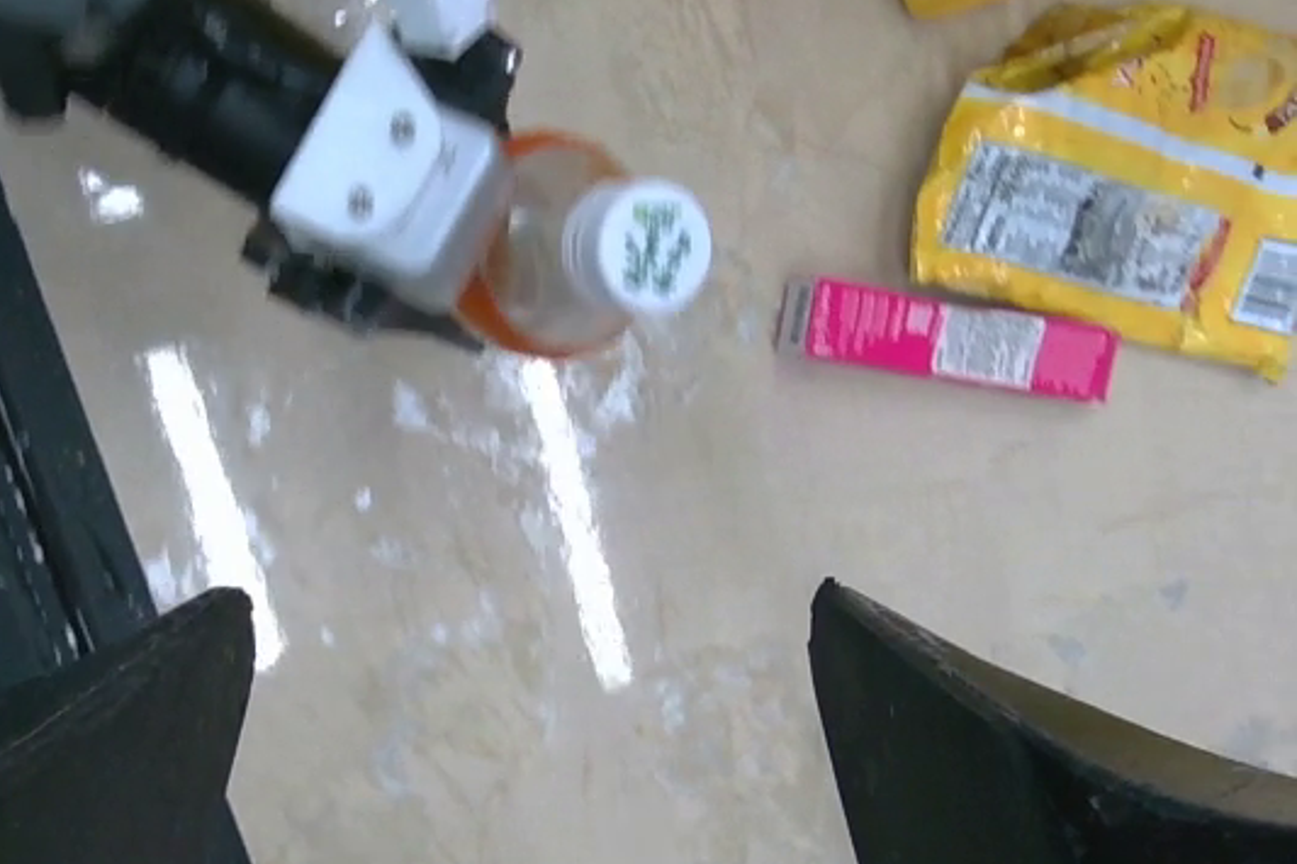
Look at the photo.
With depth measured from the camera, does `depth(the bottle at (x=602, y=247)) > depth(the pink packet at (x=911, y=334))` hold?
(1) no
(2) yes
(1)
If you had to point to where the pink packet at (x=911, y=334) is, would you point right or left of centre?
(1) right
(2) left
(1)
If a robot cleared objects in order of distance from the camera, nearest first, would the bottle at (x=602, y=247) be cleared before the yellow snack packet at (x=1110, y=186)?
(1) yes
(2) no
(1)
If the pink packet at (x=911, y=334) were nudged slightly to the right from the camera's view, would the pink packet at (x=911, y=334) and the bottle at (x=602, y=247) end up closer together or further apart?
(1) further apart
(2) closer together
(1)
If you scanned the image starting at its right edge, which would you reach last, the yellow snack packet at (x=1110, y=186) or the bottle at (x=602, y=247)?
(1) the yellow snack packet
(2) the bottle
(2)
